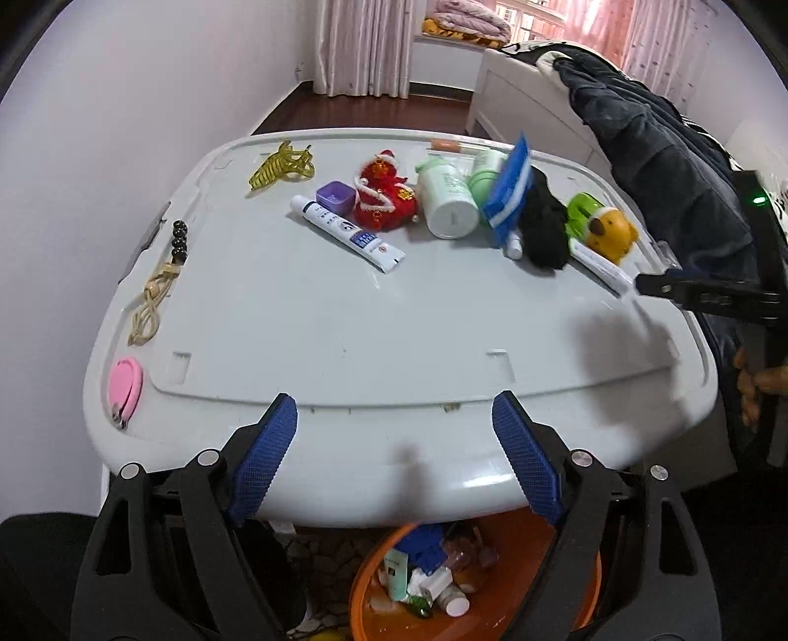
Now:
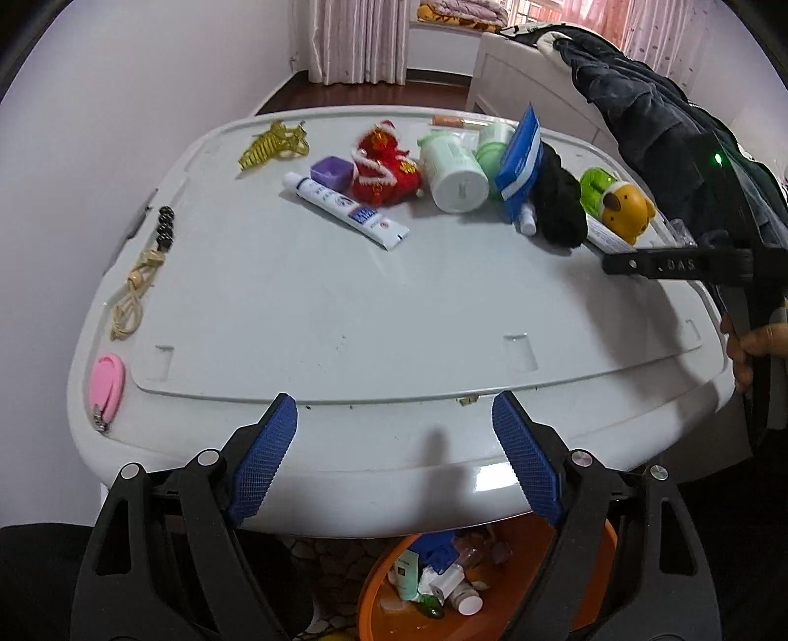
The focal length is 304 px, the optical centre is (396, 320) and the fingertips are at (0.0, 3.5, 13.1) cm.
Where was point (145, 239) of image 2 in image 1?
[160, 251]
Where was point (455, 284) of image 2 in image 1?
[444, 304]
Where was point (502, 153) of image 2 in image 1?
[492, 182]
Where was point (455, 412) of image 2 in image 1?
[440, 418]
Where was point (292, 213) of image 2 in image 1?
[298, 234]
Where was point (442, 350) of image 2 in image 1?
[430, 364]
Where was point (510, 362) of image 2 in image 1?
[490, 375]
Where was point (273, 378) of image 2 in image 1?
[280, 385]
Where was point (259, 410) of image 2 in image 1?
[262, 411]
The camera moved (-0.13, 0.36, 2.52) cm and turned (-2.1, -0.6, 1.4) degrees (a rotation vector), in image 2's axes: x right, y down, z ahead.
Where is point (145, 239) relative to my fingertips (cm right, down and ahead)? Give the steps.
Same point in image 1: (160, 251)
Lens distortion: too large to triangulate
Depth: about 19.4 cm
Right of the camera: about -22.3 cm
Down from the camera: about -7.2 cm
Offset = (right, down, depth) - fingertips = (-22.3, -7.2, 19.4) - (0.0, 3.5, 13.1) = (-22.3, -10.7, 6.3) cm
Is that point where the fingertips would close? no
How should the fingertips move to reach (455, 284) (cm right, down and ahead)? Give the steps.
Same point in image 1: (444, 304)
Lens distortion: small
Without the rotation = (444, 304) rotated by (2.1, 0.6, -1.4) degrees = (447, 292)
Disparity in x = 447 - 455 = -8 px, too small to triangulate
Depth: about 19.9 cm
Right of the camera = (x - centre x) * depth / focal length = (455 - 396) * 19.9 / 304 = 3.9 cm
Down from the camera = (y - centre y) * depth / focal length = (284 - 320) * 19.9 / 304 = -2.4 cm
Offset = (right, down, depth) - fingertips = (3.9, -2.4, 19.9) - (0.0, 3.5, 13.1) = (3.9, -5.9, 6.8) cm
Is that point where the fingertips would close? no
